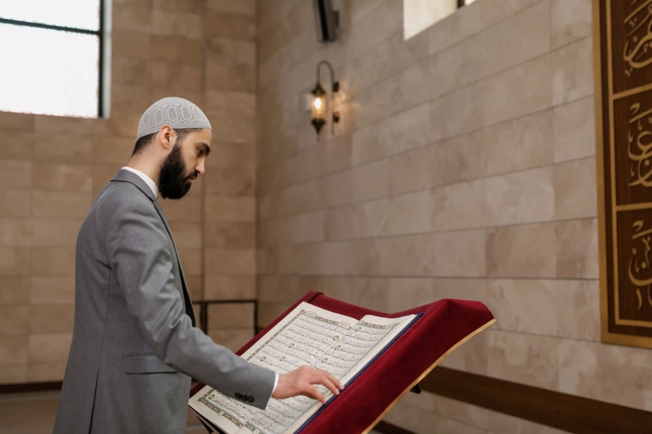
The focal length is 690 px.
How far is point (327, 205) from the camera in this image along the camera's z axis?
20.0 ft

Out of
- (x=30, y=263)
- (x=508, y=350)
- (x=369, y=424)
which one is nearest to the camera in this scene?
(x=369, y=424)

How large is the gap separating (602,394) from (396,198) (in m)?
2.16

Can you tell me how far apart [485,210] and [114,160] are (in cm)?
460

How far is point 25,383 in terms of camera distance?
270 inches

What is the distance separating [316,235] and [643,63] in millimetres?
3631

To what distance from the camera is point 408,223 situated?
4858 millimetres

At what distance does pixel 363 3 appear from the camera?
5531 mm

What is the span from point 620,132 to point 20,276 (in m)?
5.87

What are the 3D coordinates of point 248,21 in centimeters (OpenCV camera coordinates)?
(-89, -224, 794)

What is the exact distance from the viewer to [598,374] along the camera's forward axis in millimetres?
3264

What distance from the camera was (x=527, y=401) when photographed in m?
3.70

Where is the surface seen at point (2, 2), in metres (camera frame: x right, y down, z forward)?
(-3.37, -2.24, 7.23)

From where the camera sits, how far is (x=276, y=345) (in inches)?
77.4

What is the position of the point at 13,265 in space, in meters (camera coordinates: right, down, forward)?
(-3.13, 0.49, 6.90)

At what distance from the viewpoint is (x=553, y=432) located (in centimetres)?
352

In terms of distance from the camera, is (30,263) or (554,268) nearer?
(554,268)

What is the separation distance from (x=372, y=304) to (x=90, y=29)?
15.2ft

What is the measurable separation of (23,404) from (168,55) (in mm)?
3909

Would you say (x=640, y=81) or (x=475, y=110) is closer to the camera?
(x=640, y=81)

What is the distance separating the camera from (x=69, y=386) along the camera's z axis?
65.5 inches

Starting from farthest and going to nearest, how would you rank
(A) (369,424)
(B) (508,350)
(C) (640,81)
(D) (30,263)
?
(D) (30,263), (B) (508,350), (C) (640,81), (A) (369,424)

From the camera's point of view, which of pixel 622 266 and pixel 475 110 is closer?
pixel 622 266
